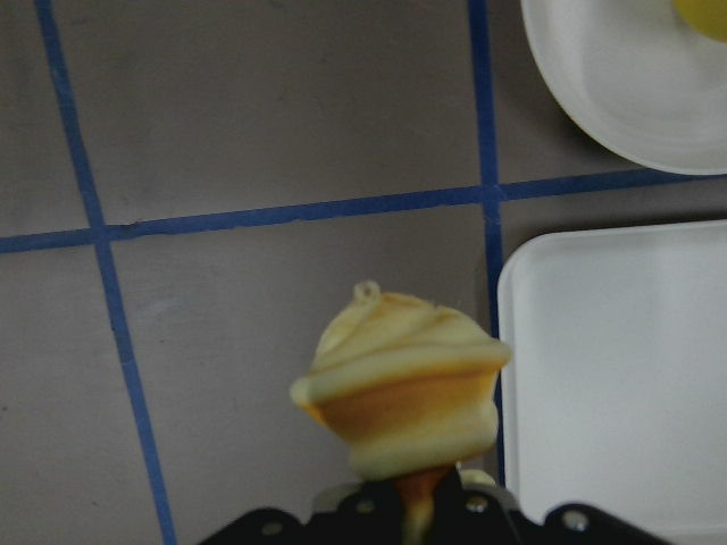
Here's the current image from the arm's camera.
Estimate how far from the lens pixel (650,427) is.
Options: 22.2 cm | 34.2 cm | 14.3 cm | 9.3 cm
34.2 cm
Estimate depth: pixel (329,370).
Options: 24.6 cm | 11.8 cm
11.8 cm
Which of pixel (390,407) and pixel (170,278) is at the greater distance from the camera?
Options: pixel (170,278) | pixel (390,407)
pixel (170,278)
